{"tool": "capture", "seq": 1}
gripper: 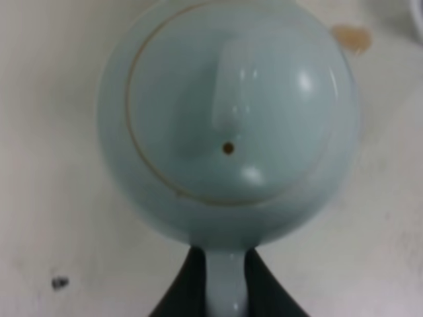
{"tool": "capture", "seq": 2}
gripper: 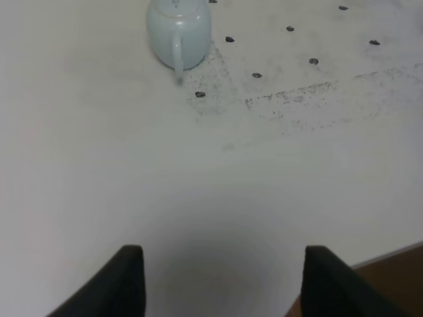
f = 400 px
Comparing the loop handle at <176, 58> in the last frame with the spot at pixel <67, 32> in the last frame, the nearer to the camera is the loop handle at <176, 58> in the last frame.
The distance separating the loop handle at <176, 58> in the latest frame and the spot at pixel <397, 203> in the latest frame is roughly 0.256 meters.
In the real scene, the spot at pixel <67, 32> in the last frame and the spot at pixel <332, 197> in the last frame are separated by 0.370 meters, point to point.
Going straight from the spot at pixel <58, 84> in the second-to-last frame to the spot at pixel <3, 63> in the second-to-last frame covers 0.037 meters.
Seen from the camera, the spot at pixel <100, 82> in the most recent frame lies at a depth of 0.456 meters.
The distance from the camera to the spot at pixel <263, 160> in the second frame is 0.399 meters.
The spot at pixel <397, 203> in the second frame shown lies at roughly 0.373 meters from the camera.
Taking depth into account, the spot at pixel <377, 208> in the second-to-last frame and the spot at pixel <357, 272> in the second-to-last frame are 0.036 meters apart.
